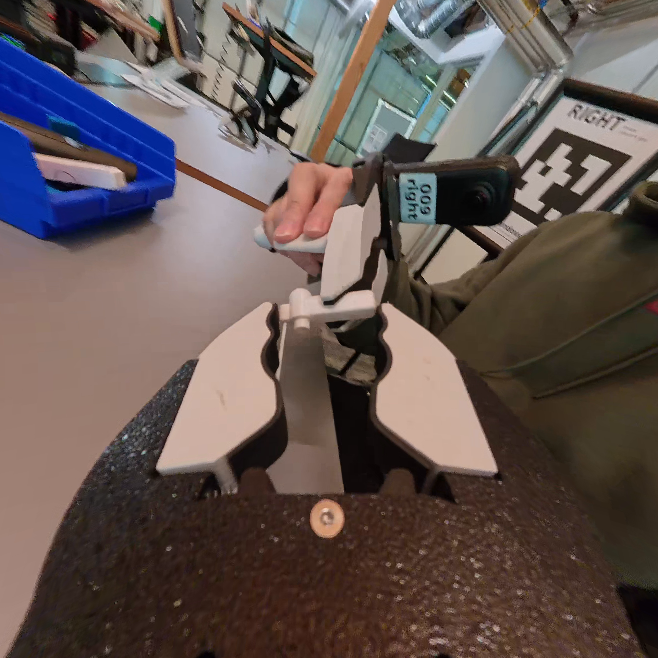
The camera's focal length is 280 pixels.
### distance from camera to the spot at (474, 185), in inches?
7.6 inches

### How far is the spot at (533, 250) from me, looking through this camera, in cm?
35.9 centimeters

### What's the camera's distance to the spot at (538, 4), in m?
2.448 meters

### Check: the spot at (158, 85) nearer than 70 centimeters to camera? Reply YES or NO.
NO

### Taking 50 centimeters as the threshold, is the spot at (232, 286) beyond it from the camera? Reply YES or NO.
NO

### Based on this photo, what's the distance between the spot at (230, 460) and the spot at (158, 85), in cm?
152.7 centimeters

